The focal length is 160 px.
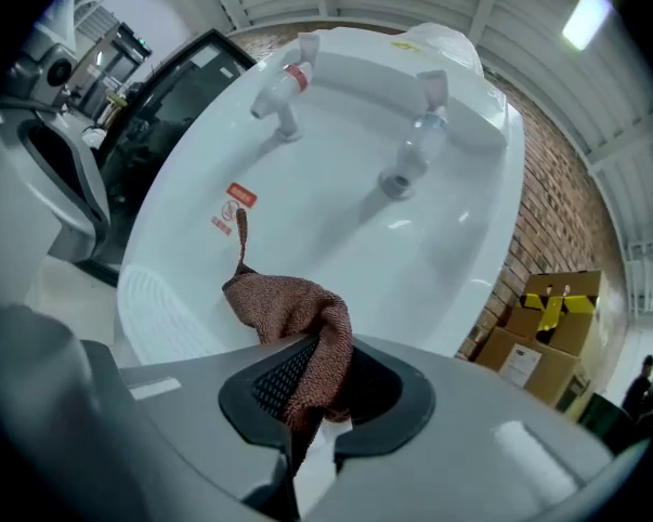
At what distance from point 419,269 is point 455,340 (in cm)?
5.4

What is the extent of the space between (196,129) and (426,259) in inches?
9.57

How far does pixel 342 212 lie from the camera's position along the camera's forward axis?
4.68 inches

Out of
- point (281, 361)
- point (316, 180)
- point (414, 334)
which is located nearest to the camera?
point (281, 361)

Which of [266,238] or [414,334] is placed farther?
[266,238]

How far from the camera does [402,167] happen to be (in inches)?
2.87

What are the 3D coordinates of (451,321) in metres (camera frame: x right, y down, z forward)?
(0.076, 0.038, 0.083)

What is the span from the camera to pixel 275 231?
123 mm

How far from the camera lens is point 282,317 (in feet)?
0.365

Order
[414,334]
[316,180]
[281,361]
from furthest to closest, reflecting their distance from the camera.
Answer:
[316,180] > [414,334] > [281,361]

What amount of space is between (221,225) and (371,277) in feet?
0.434

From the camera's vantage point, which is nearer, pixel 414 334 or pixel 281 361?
pixel 281 361

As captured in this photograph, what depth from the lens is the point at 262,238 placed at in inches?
4.87

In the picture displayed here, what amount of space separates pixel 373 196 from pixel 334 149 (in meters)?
0.054

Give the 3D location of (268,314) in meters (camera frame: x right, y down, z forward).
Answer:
(-0.042, 0.039, 0.112)

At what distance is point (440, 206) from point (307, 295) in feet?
0.408

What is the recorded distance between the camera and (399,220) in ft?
0.375

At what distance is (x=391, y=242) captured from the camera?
11.4 centimetres

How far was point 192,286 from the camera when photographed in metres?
0.128

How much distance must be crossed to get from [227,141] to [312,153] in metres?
0.093

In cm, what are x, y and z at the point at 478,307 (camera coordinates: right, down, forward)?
(9.6, 3.0, 8.0)

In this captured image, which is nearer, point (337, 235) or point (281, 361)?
point (281, 361)

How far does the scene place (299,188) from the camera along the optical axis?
0.123 metres
